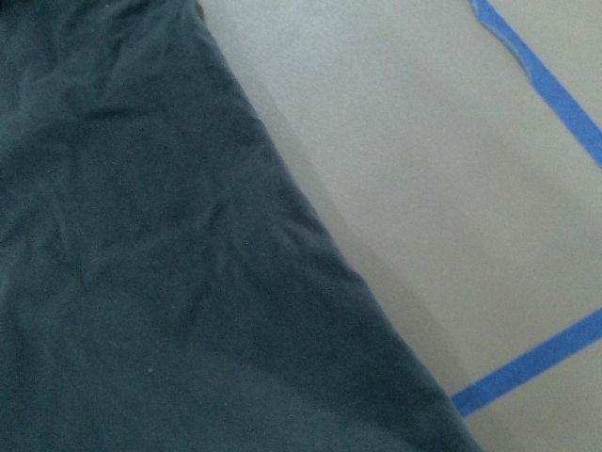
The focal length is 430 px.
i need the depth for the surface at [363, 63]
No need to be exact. Close to 9 inches.
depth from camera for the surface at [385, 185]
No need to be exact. I'd estimate 8 inches.
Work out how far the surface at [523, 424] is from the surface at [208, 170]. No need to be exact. Just about 7 inches.
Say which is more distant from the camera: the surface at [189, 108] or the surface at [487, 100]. Looks like the surface at [189, 108].
